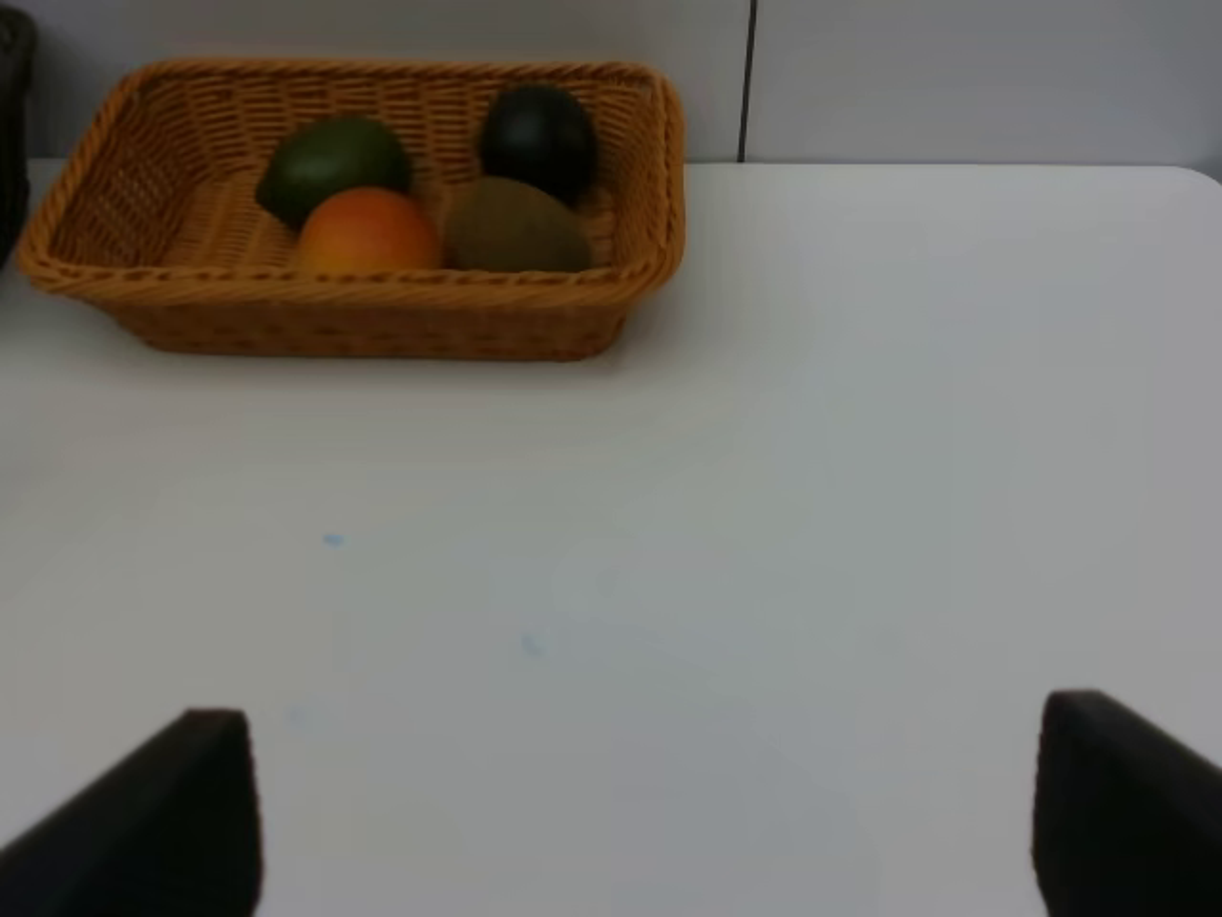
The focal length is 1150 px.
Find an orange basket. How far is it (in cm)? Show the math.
Location: (365, 316)
Endpoints: (43, 203), (685, 214)
Size in the image = √((685 - 43)² + (214 - 203)²) = 642 px
Physical size ≈ 29.2 cm
Depth = focal length × physical size / size in the image = 1150 × 29.2 / 642 = 52.3 cm
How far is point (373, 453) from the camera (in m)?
0.509
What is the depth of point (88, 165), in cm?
55.6
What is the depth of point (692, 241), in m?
0.605
